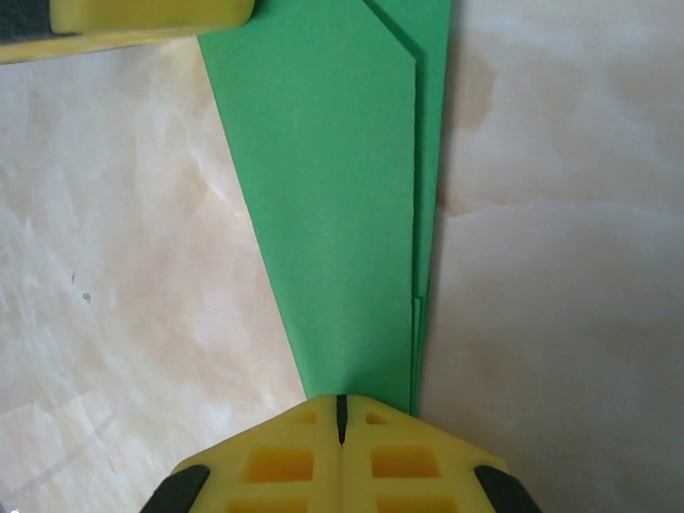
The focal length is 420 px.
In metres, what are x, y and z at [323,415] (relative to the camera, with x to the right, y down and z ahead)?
(-0.004, 0.030, 0.080)

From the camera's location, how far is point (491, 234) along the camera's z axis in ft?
0.239

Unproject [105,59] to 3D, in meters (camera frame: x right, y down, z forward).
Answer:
(-0.069, -0.059, 0.121)

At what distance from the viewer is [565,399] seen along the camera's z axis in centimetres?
7.1

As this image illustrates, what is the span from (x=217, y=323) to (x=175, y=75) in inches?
2.58

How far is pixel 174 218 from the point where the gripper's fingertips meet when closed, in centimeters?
7.0

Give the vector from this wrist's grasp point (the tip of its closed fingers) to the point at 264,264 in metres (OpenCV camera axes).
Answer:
(-0.019, -0.034, 0.007)

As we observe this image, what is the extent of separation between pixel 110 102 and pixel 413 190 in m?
0.100

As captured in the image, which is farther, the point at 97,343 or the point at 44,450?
the point at 44,450

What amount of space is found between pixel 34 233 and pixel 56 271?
1.9 cm

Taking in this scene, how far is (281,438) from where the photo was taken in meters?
0.072

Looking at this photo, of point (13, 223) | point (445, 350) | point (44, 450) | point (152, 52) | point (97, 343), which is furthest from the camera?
point (44, 450)

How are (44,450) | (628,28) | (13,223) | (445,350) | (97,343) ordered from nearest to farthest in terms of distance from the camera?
1. (628,28)
2. (445,350)
3. (97,343)
4. (13,223)
5. (44,450)

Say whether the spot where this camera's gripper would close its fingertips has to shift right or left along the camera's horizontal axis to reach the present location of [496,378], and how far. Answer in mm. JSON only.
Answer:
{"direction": "right", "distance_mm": 27}

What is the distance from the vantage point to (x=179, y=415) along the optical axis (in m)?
0.130

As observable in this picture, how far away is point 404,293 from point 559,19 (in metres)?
0.051

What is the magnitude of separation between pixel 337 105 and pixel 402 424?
6.1cm

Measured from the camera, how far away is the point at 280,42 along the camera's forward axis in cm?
8.4

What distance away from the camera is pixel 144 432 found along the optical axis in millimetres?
143

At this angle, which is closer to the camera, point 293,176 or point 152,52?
point 293,176

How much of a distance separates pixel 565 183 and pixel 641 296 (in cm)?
2.0

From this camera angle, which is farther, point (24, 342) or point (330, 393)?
point (24, 342)

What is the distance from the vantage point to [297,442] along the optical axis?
7.1cm

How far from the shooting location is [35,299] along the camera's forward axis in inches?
6.73

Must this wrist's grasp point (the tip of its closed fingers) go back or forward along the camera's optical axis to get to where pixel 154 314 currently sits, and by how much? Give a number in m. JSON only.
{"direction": "forward", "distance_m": 0.035}

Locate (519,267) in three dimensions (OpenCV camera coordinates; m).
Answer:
(0.030, 0.001, 0.071)

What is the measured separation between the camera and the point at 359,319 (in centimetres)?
8.7
